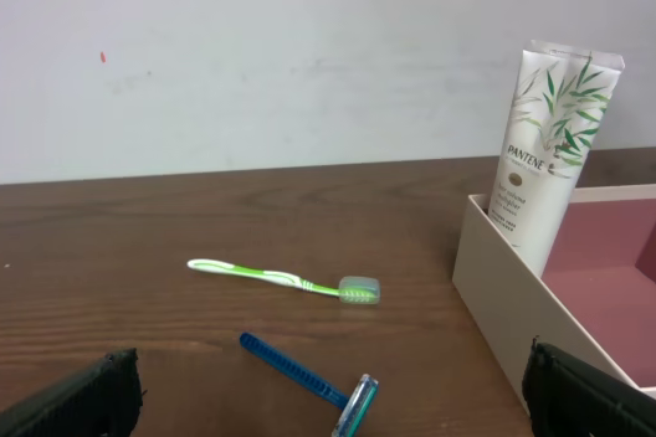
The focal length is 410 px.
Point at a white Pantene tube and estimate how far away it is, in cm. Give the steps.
Pixel: (568, 75)
Opposite edges: (504, 234), (577, 48)
Size in pixels = sqrt((577 - 504)**2 + (234 - 48)**2) = 200 px
Physical size ~ 13.0 cm
Depth = focal length * physical size / size in pixels = 410 * 13.0 / 200 = 26.6 cm
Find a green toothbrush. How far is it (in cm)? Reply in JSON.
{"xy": [359, 289], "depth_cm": 35.5}
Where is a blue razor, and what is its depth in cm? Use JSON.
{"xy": [353, 405], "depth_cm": 25.8}
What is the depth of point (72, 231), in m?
0.463
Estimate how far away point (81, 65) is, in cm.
50.8
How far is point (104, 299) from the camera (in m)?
0.365
